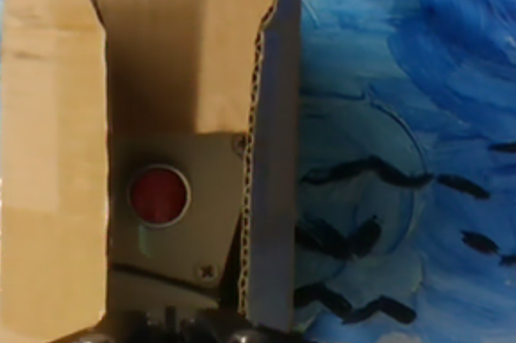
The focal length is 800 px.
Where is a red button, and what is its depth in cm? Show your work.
Position in the image: (158, 188)
Opposite edges: (129, 196), (188, 196)
Size in pixels = 188 − 129 = 59 px
True size ≈ 2.5 cm
Distance from the camera = focal length × true size ÷ size in pixels = 800 × 2.5 ÷ 59 = 33.9 cm
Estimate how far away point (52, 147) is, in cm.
27.6
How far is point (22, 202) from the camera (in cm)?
28.4
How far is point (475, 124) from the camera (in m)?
0.430
